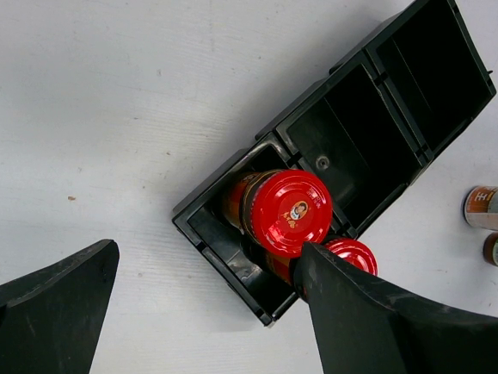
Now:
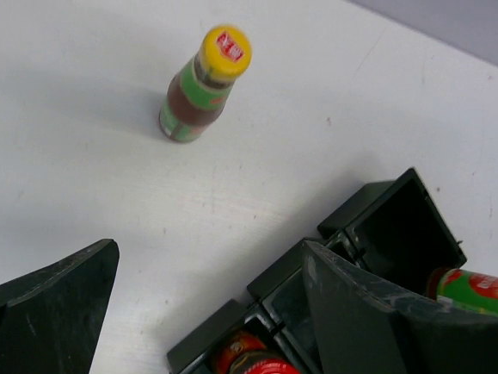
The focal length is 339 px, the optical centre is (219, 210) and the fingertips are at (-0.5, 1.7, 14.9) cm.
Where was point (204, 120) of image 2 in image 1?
out of view
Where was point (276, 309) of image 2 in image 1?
[291, 138]
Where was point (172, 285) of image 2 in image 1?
[173, 135]
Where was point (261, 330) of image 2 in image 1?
[275, 162]
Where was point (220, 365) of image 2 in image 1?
[233, 198]
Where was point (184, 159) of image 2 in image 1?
out of view
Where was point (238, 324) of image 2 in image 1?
[250, 152]
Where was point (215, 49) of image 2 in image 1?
out of view
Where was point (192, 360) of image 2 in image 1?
[201, 193]
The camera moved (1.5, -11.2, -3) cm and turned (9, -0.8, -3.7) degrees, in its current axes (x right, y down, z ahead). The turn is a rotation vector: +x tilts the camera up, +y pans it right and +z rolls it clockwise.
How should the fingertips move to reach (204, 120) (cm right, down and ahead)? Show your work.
In image 1: out of view, so can't triangulate
Estimated depth ≈ 29.8 cm
Right of the camera = (x − centre x) × depth ÷ focal length = (204 − 219) × 29.8 ÷ 339 = -1.3 cm
Down from the camera = (y − centre y) × depth ÷ focal length = (120 − 210) × 29.8 ÷ 339 = -7.9 cm
From the fingertips = (right, down, depth) − fingertips = (-1.3, -7.9, 29.8) − (-0.5, 1.7, 14.9) = (-0.8, -9.6, 14.9) cm
Between the fingers? no
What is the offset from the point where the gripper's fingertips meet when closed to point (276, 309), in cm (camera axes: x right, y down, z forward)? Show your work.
In image 1: (291, 138)
Lens distortion: small
Corrected for the turn = (291, 138) rotated by (-9, 0.8, 3.7) degrees = (297, 197)
Parallax in y = 197 − 309 = -112 px
Pixels from centre = 197 − 210 = -13 px
Depth = (focal length × move down − pixels from centre × move ahead) ÷ parallax = (339 × (-11.2) − (-13) × (-3)) ÷ (-112) = (-3796.8 − 39) ÷ (-112) = -3835.8 ÷ (-112) = 34.2 cm
Right of the camera = (x − centre x) × depth ÷ focal length = (276 − 219) × 34.2 ÷ 339 = 5.8 cm
Down from the camera = (y − centre y) × depth ÷ focal length = (309 − 210) × 34.2 ÷ 339 = 10.0 cm
From the fingertips = (right, down, depth) − fingertips = (5.8, 10.0, 34.2) − (-0.5, 1.7, 14.9) = (6.3, 8.3, 19.3) cm
Between the fingers? no
